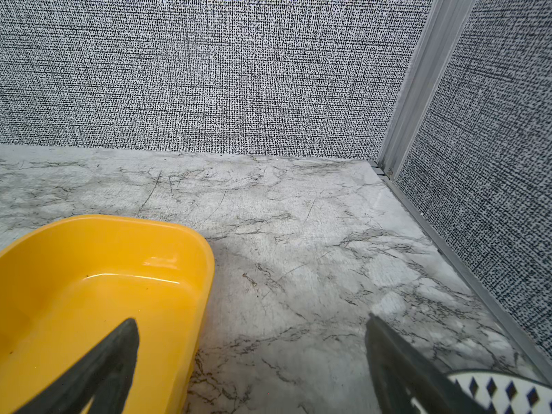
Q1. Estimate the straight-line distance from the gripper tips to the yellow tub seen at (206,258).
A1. 0.095 m

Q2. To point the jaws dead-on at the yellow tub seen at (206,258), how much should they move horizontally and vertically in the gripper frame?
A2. 0.038 m left, then 0.031 m down

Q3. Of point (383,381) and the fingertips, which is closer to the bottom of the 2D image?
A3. point (383,381)

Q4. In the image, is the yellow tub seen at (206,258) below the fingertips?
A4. no

